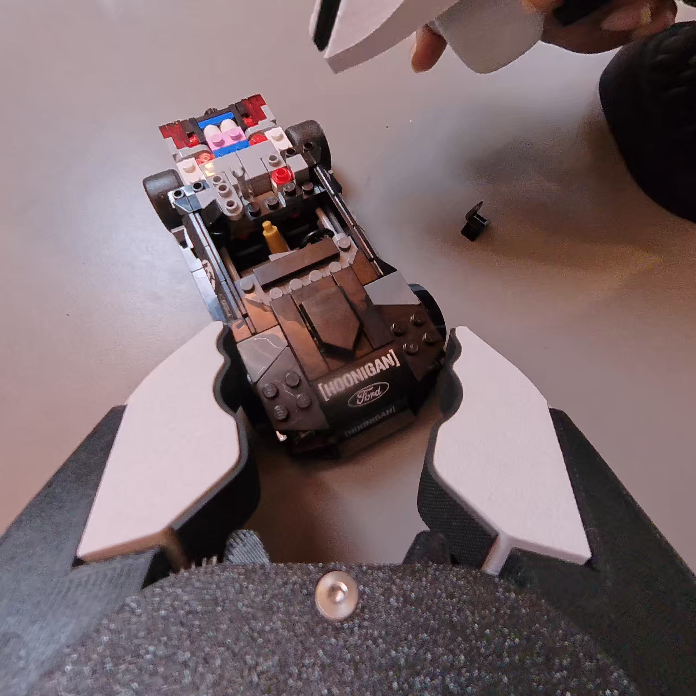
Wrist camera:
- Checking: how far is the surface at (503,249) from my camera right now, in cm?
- Approximately 17.1 centimetres
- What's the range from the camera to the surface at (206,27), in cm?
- Approximately 20.8 centimetres
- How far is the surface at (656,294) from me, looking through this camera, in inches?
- Approximately 6.6 inches
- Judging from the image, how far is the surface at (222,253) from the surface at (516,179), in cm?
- Approximately 15.1 centimetres
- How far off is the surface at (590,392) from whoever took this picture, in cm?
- Approximately 15.1 centimetres
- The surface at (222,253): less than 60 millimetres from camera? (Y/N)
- N
